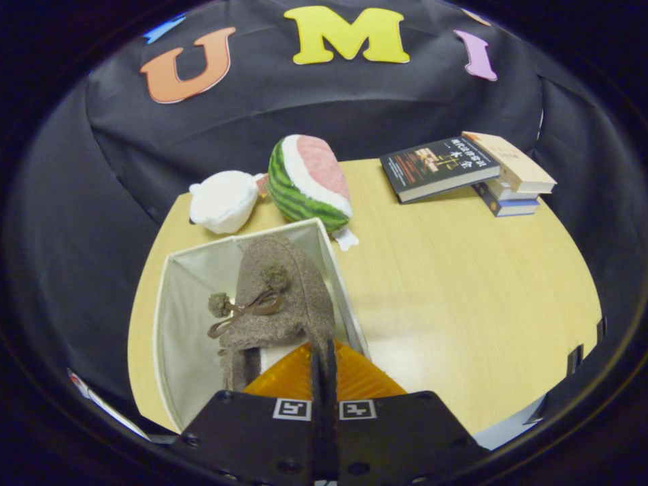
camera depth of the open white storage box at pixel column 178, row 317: 20 cm
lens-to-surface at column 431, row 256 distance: 36 cm
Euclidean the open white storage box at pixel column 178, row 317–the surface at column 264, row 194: 38 cm
